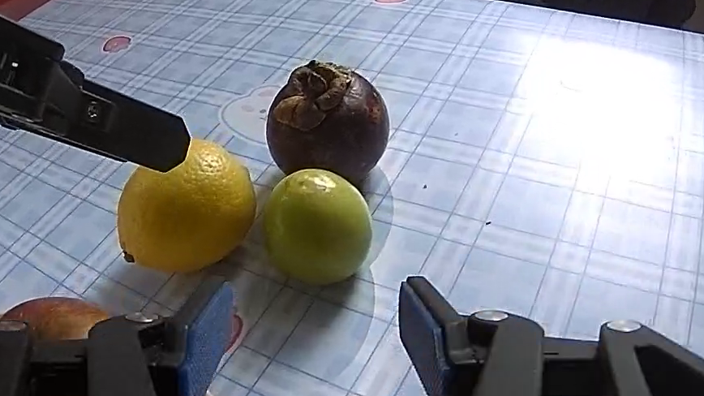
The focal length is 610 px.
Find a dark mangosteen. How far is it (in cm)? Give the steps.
Location: (328, 117)
Opposite edges: (268, 112), (388, 134)
Size in pixels = √((388 − 268)² + (134 − 112)²) = 122 px
True size ≈ 5.8 cm
Depth = focal length × true size ÷ size in pixels = 610 × 5.8 ÷ 122 = 29.0 cm
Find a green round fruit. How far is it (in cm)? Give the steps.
Location: (318, 226)
Opposite edges: (307, 169), (326, 285)
Size in pixels = √((326 − 307)² + (285 − 169)²) = 118 px
True size ≈ 4.8 cm
Depth = focal length × true size ÷ size in pixels = 610 × 4.8 ÷ 118 = 24.8 cm
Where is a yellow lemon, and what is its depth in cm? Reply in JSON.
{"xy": [186, 210], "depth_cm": 24.5}
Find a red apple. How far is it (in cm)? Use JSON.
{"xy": [57, 316], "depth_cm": 18.3}
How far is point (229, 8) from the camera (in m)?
0.503
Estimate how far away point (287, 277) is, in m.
0.265
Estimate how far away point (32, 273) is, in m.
0.288
